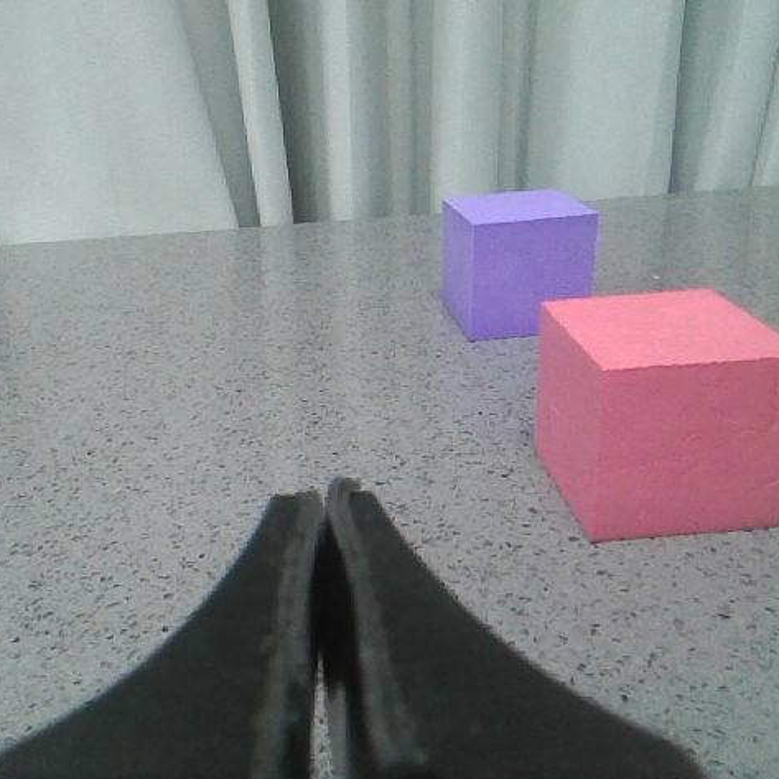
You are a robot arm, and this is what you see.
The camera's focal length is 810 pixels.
Assuming they are the same real size, which would fill more of this camera's frame, the purple cube at pixel (x=519, y=247) or the pink-red cube at pixel (x=669, y=415)? The pink-red cube
If I push the purple cube at pixel (x=519, y=247) from its left side, will it move toward the centre or away from the centre of the photo? Away from the centre
In a re-render with exponential distance fog, which would show stronger contrast, the purple cube at pixel (x=519, y=247) or the pink-red cube at pixel (x=669, y=415)? The pink-red cube
From the point of view of a person staring straight into this camera, is the purple cube at pixel (x=519, y=247) toward their left or right? Left
